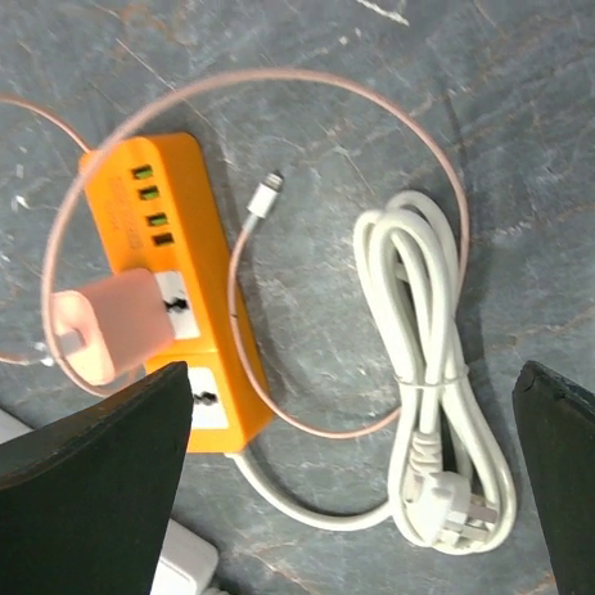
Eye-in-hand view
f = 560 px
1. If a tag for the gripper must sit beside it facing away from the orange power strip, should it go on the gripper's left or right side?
right
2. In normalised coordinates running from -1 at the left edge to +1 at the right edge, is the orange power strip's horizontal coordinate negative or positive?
negative
